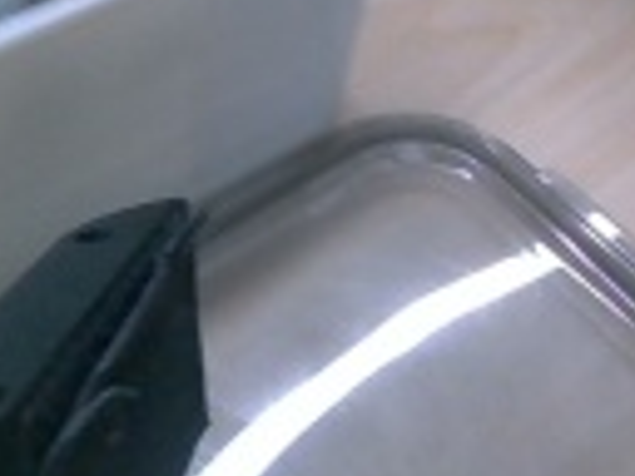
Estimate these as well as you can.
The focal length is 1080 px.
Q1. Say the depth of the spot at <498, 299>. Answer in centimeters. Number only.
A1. 22.4

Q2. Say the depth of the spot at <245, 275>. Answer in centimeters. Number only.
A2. 22.3

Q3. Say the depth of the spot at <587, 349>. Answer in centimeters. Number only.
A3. 21.9

